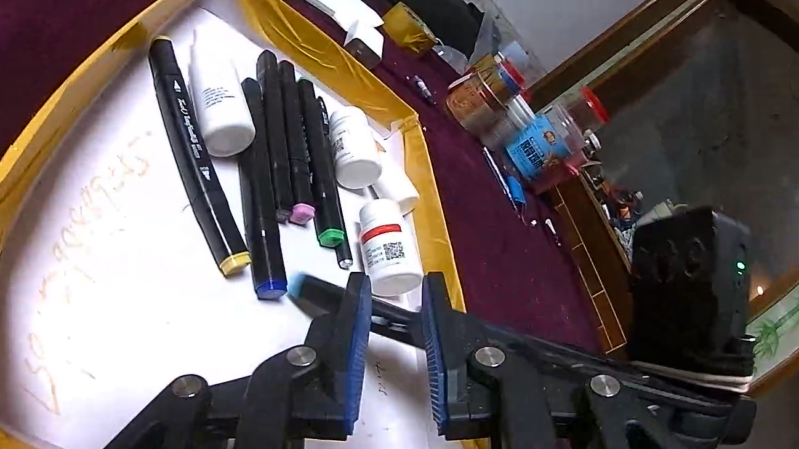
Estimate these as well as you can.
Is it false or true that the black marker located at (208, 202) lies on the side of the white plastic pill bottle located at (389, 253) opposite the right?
true
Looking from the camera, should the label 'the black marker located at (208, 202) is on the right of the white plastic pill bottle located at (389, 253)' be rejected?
yes
